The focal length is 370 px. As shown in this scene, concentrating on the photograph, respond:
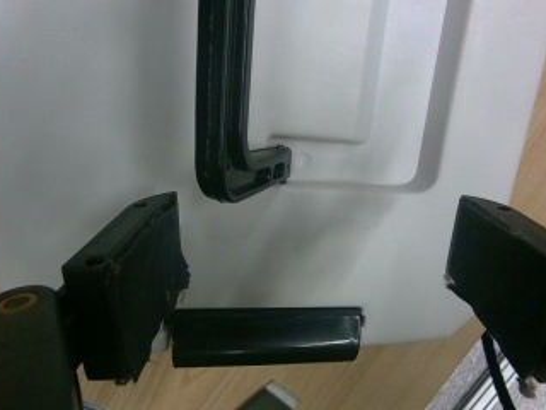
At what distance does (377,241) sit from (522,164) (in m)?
0.081

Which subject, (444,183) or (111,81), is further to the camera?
(444,183)

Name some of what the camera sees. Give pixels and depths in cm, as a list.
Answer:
- black clip [265, 335]: 13.3 cm
- black plastic carrying handle [224, 103]: 7.2 cm

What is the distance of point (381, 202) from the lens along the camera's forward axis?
0.129 metres

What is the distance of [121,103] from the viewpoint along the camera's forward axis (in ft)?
0.359

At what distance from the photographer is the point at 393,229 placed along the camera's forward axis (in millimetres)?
132

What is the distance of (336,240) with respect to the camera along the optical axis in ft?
0.429

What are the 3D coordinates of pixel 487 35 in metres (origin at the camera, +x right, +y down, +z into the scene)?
(0.070, -0.055, 0.118)

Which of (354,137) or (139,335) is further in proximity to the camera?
(354,137)

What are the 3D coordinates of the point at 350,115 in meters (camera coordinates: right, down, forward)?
(0.026, -0.030, 0.123)

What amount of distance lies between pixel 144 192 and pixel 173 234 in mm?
30

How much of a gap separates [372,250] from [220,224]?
5.5 centimetres

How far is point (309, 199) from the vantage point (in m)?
0.126

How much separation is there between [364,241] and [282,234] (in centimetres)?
3.0

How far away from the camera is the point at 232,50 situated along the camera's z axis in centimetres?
7.2

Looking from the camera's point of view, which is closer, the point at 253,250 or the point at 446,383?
the point at 253,250

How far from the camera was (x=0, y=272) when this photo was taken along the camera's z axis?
0.382ft

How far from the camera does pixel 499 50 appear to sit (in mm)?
120
